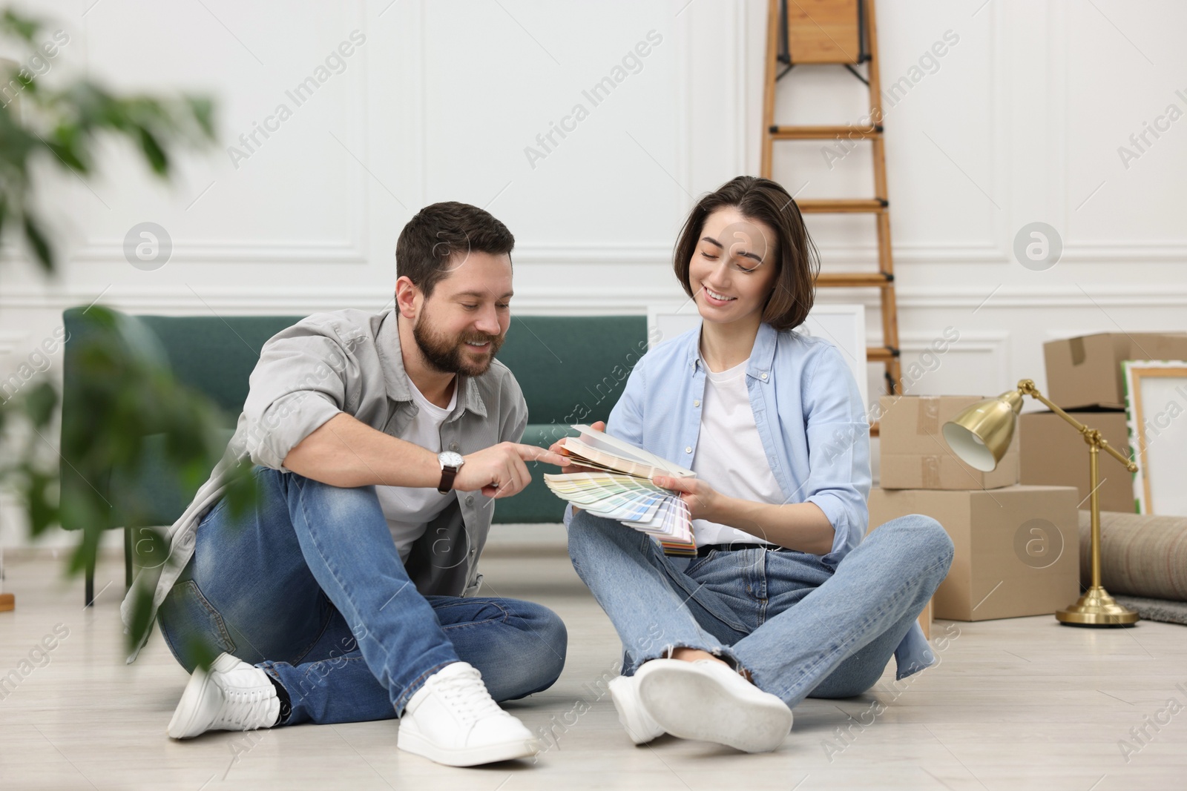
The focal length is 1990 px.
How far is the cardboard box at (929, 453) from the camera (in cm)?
537.5
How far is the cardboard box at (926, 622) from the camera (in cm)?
473.4
